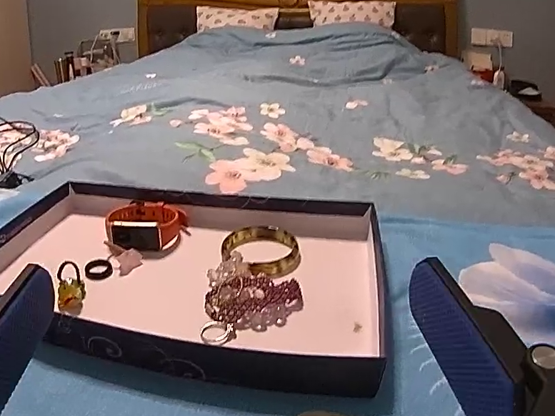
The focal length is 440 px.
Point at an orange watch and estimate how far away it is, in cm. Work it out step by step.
Pixel: (141, 226)
Endpoints: (106, 227), (184, 227)
Apparent span = 184 - 106 = 78 px
Real span ≈ 6.7 cm
Distance from the camera = focal length * real span / apparent span = 440 * 6.7 / 78 = 37.8 cm
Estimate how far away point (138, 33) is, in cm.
252.5
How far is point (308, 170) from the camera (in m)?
0.67
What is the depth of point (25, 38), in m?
2.81
